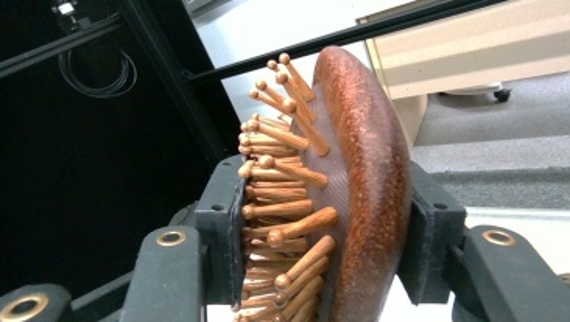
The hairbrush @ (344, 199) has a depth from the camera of 82 millimeters.
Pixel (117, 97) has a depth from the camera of 1352 millimeters.
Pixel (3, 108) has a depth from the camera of 1069 millimeters.
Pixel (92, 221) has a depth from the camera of 1282 millimeters.
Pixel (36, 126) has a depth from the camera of 1142 millimeters.
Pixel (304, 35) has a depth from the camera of 1315 millimeters.
